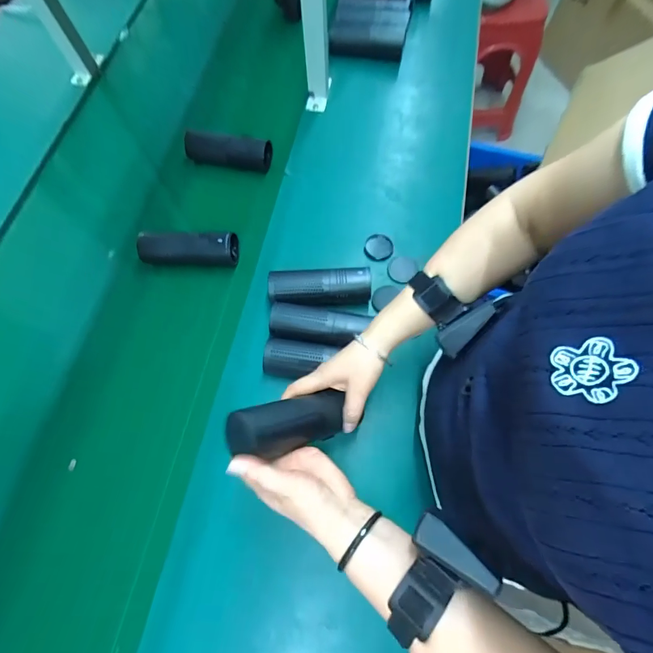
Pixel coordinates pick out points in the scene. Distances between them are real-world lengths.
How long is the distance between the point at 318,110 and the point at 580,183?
0.62m

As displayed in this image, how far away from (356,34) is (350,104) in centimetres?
22.0

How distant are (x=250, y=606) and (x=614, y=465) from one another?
1.586ft

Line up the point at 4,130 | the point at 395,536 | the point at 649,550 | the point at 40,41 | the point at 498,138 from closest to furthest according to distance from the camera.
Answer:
the point at 649,550, the point at 395,536, the point at 40,41, the point at 4,130, the point at 498,138

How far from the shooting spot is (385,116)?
0.77 metres

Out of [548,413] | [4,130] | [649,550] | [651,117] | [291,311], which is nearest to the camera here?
[649,550]

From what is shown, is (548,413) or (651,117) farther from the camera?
(651,117)

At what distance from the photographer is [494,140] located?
1.87 metres

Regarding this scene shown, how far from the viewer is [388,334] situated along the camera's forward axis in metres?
0.42

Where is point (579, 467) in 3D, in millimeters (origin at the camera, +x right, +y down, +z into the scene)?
(122, 68, 177)

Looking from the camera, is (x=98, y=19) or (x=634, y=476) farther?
(x=98, y=19)

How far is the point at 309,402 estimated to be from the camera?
0.41m

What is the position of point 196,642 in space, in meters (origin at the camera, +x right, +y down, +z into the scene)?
(-0.162, 0.393, 0.456)

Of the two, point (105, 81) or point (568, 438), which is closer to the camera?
point (568, 438)

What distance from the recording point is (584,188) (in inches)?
12.76

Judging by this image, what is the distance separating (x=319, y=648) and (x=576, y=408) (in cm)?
46.1

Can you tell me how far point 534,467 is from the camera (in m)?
0.20

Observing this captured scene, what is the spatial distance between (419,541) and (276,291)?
39.2 centimetres

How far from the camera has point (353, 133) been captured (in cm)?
77.7

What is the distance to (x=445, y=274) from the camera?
1.283 feet

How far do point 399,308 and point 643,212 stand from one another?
0.24 metres

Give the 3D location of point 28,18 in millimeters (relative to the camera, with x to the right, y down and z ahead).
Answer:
(-809, -835, 993)

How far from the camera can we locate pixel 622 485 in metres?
0.16
